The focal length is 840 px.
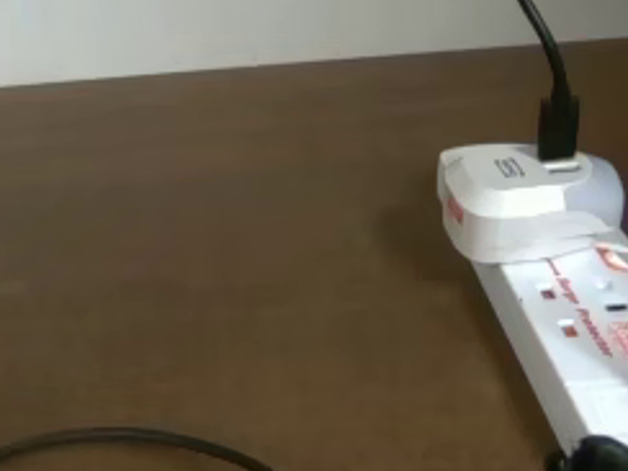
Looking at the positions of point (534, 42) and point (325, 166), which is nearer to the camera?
point (325, 166)

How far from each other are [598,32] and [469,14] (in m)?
0.098

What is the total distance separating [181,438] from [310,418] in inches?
1.97

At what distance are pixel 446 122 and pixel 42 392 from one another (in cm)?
31.2

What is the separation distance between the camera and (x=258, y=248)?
1.393 ft

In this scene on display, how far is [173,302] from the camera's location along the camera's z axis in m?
0.388

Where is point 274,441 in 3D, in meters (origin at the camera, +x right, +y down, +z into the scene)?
(-0.016, 0.077, 0.323)

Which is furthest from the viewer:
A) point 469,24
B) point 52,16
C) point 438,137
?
point 469,24

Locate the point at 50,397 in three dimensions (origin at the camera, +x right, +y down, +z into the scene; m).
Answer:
(-0.108, 0.067, 0.336)

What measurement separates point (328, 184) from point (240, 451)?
197 millimetres

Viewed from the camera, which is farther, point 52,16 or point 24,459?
point 52,16

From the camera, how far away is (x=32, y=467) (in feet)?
1.007

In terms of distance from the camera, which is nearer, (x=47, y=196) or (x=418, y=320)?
(x=418, y=320)

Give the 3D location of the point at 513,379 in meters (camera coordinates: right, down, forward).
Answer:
(0.076, 0.056, 0.353)

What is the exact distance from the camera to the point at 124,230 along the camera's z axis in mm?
436

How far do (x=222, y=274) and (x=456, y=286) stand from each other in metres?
0.108

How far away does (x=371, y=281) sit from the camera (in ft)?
1.325

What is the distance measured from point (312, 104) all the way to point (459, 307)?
0.728 ft

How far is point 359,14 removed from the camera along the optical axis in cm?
60.6

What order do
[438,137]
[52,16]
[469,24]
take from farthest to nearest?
[469,24]
[52,16]
[438,137]

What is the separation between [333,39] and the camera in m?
0.615

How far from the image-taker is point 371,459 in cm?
31.7

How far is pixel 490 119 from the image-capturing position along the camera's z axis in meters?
0.541
